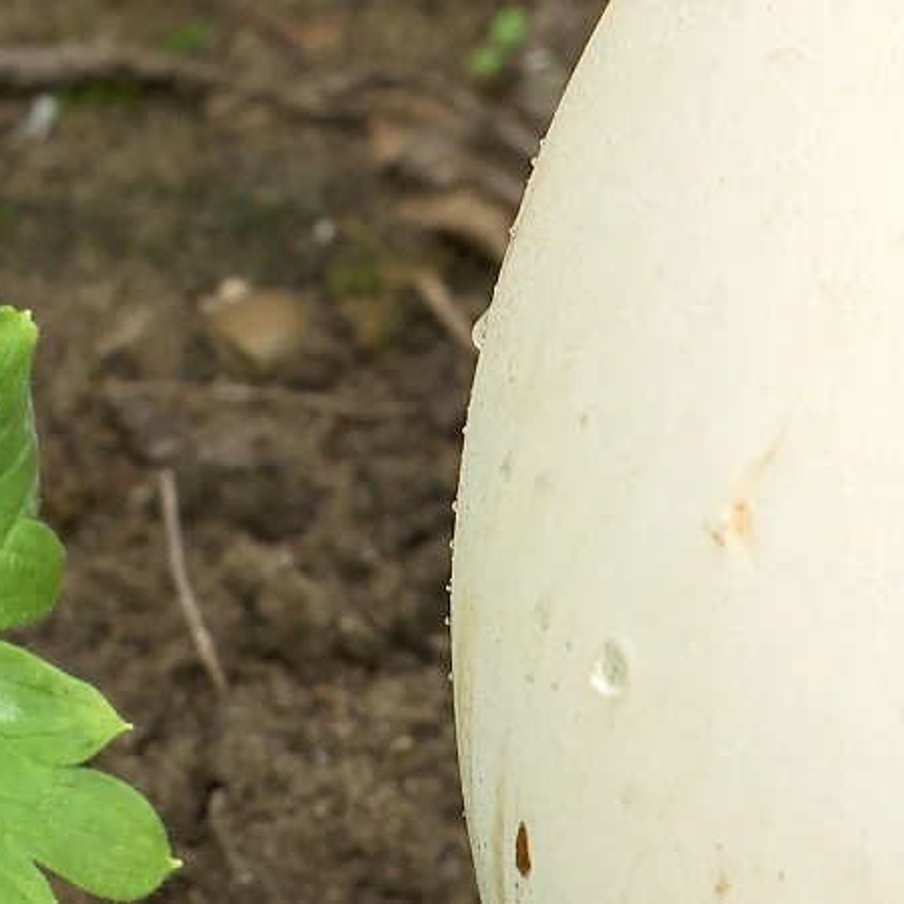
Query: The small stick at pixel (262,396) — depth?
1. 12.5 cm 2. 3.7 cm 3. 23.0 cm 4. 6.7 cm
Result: 3.
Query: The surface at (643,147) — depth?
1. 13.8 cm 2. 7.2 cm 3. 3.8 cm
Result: 1.
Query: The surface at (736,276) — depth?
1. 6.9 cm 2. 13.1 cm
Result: 2.
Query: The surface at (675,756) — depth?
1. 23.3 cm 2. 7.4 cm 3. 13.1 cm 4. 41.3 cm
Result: 3.
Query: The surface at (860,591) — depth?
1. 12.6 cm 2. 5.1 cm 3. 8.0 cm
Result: 1.
